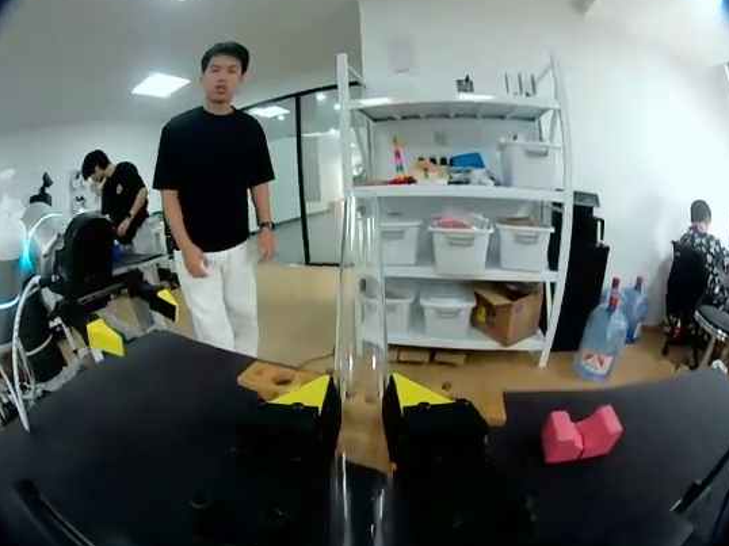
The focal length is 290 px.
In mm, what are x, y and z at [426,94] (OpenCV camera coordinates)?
(303, -893, 1203)

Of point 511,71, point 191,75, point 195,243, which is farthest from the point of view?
point 191,75

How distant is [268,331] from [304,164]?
2.209m

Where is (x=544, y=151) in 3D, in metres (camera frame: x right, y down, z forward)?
(0.846, -0.579, 1.070)

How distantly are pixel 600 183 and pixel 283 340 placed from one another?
248.9 centimetres

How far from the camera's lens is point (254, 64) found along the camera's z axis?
2565 mm

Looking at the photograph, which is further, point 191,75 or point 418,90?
point 191,75

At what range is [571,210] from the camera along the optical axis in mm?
1114

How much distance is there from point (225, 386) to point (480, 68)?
2057 mm

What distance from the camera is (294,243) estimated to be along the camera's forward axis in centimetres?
376.5

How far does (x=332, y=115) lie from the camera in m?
3.057

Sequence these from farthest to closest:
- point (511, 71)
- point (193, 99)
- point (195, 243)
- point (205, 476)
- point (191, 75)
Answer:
point (193, 99) > point (191, 75) > point (511, 71) > point (195, 243) > point (205, 476)

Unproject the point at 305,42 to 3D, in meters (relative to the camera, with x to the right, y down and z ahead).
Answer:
(-0.625, -2.396, 2.215)

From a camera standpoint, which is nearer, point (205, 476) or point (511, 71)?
point (205, 476)

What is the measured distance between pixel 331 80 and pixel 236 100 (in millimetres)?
1514

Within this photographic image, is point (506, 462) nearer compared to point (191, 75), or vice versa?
point (506, 462)

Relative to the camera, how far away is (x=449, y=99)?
46.63 inches

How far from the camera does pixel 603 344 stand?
1083 millimetres

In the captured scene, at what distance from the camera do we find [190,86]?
280.3cm

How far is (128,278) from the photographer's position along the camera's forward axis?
26.2cm

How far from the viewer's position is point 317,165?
3.322m

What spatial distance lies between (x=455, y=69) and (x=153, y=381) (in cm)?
208.2

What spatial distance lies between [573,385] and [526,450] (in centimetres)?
141.9
